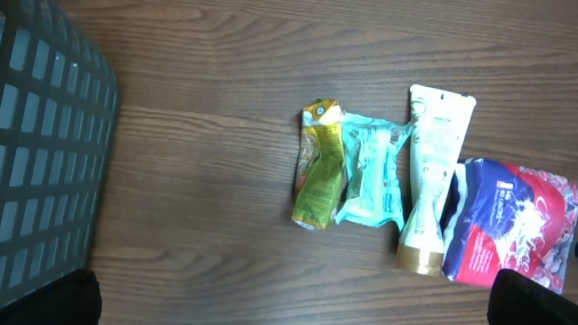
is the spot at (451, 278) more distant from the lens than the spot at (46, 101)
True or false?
true
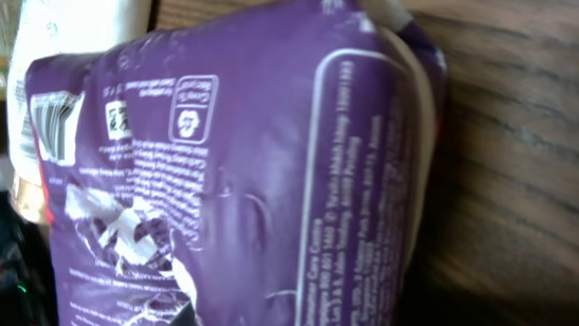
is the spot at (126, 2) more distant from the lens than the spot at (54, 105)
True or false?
true
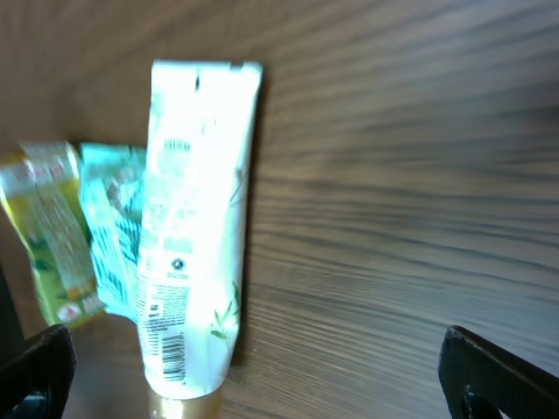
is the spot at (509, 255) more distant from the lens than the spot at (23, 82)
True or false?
false
